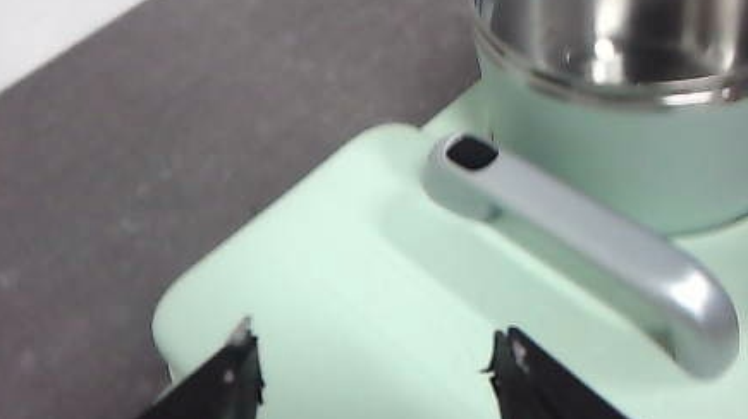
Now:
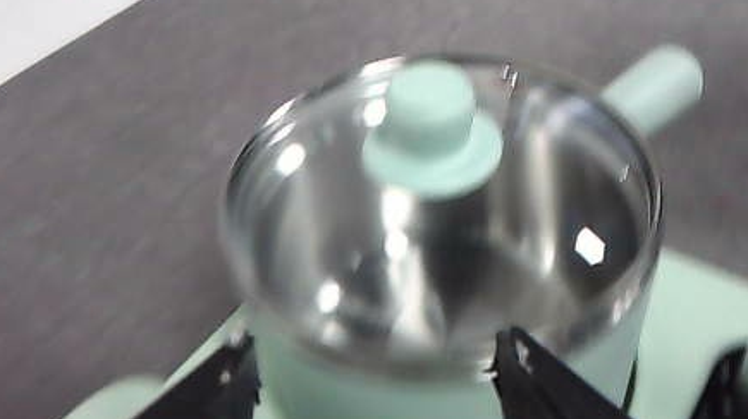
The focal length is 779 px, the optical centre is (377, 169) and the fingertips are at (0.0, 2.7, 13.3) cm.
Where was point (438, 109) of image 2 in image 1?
out of view
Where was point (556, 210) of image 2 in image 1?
[740, 18]
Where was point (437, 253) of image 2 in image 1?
[636, 59]
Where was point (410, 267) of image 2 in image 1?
[613, 68]
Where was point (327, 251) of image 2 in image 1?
[547, 43]
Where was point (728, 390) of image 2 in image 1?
out of view
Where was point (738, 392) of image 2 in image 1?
out of view
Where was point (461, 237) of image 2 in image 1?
[657, 47]
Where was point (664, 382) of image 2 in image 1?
out of view
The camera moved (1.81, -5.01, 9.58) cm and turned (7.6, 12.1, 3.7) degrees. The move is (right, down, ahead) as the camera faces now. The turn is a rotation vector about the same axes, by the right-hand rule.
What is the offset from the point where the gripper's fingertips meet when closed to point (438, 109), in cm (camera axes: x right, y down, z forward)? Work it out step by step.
Same point in image 1: out of view, so can't triangulate
Estimated depth ≈ 26.0 cm
Right of the camera = (x − centre x) × depth / focal length = (438 − 377) × 26.0 / 779 = 2.0 cm
Down from the camera = (y − centre y) × depth / focal length = (109 − 169) × 26.0 / 779 = -2.0 cm
From the fingertips = (right, down, depth) − fingertips = (2.0, -2.0, 26.0) − (0.0, 2.7, 13.3) = (2.0, -4.7, 12.7) cm
If I closed now, would that point be between the fingertips? no
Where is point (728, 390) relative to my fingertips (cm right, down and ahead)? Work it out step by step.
Same point in image 1: out of view, so can't triangulate
Estimated depth ≈ 30.9 cm
Right of the camera = (x − centre x) × depth / focal length = (728 − 377) × 30.9 / 779 = 13.9 cm
Down from the camera = (y − centre y) × depth / focal length = (390 − 169) × 30.9 / 779 = 8.8 cm
From the fingertips = (right, down, depth) − fingertips = (13.9, 8.8, 30.9) − (0.0, 2.7, 13.3) = (13.9, 6.1, 17.6) cm
If I closed now, would that point be between the fingertips? no
